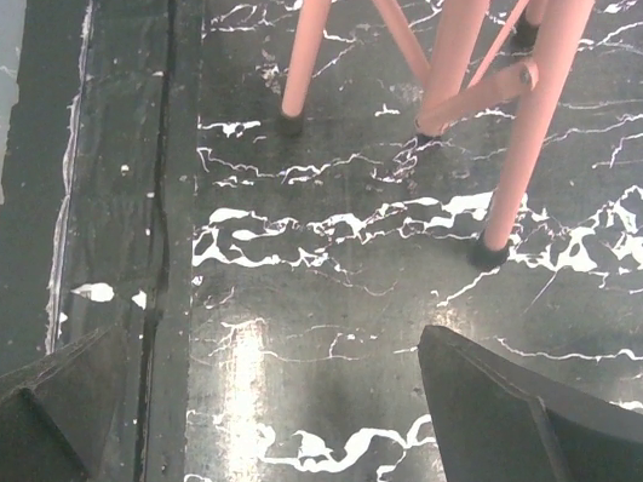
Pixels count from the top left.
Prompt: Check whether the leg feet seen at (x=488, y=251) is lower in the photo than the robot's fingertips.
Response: no

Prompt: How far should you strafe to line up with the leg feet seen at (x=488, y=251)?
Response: 5.2 inches to the right

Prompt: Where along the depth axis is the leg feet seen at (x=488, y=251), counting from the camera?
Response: 12.7 inches

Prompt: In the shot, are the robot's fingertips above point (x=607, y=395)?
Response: yes

